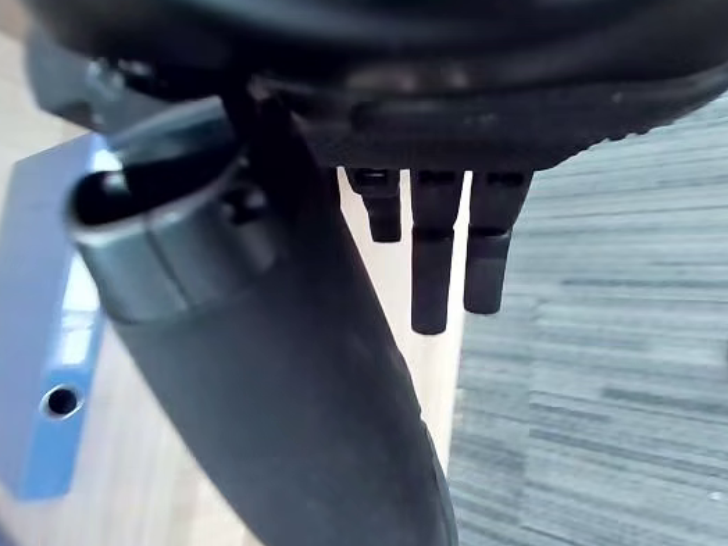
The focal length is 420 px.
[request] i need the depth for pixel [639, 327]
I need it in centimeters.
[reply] Roughly 51cm
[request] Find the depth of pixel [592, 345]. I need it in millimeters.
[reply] Roughly 547mm
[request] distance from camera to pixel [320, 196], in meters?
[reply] Roughly 0.06m
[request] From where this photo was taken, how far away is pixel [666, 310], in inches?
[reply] Roughly 20in
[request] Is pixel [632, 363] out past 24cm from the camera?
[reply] Yes
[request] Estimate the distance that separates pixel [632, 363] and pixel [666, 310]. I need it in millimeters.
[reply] Roughly 79mm
